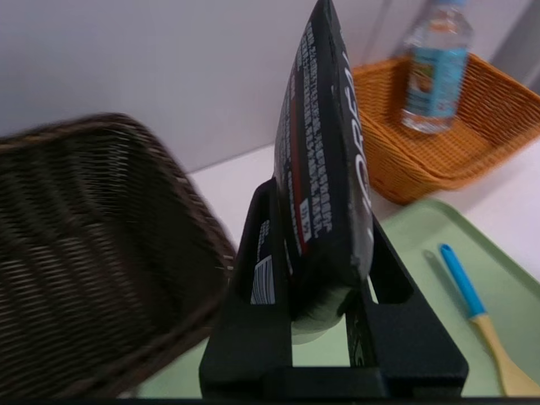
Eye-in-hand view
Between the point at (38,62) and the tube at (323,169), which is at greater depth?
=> The point at (38,62), by depth.
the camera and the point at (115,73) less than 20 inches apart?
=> yes
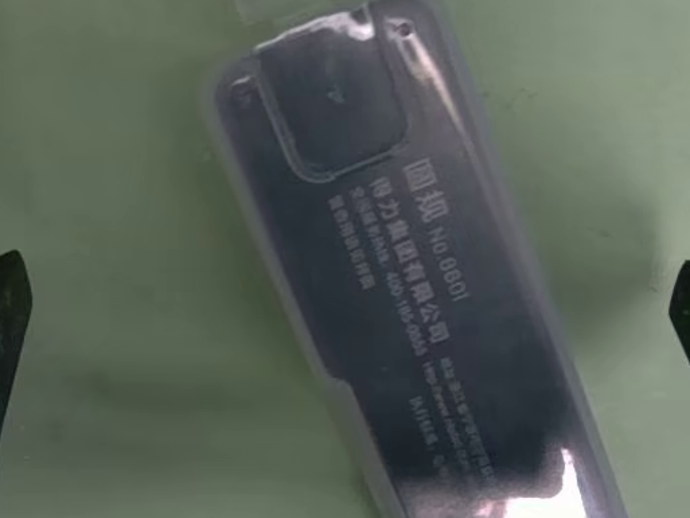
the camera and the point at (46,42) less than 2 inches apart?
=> no
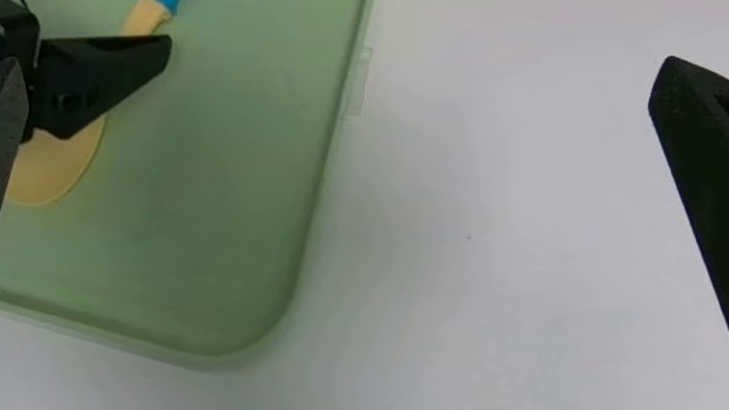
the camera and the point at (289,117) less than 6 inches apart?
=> no
